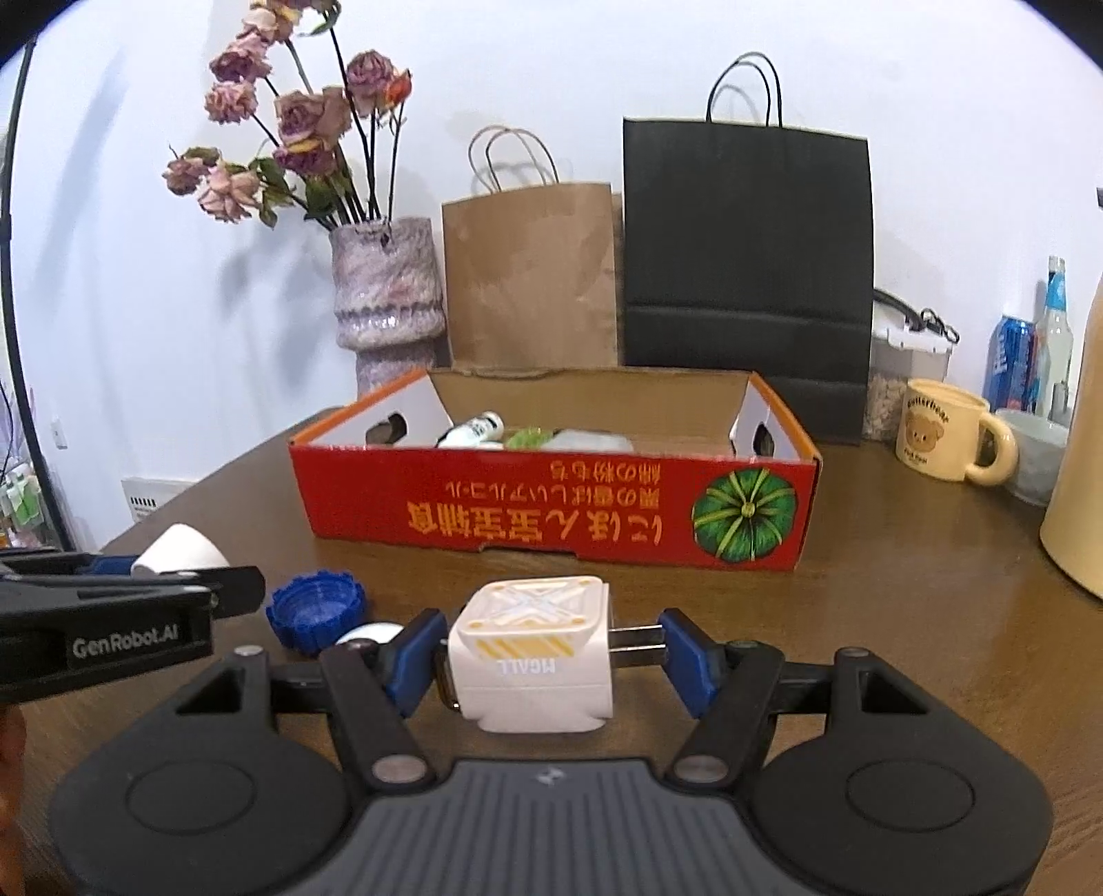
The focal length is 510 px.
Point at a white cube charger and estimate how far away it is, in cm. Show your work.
Pixel: (534, 654)
Endpoints: (447, 657), (609, 653)
Apparent size = sqrt((609 - 447)^2 + (657 - 653)^2) = 162 px
Actual size: about 3.9 cm
Depth = focal length * actual size / apparent size = 510 * 3.9 / 162 = 12.3 cm
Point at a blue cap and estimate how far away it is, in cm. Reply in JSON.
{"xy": [318, 607], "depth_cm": 24.4}
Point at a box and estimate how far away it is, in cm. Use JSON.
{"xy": [551, 510], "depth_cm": 28.9}
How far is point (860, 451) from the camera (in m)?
0.454
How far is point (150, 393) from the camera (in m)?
0.803
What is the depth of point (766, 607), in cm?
25.3
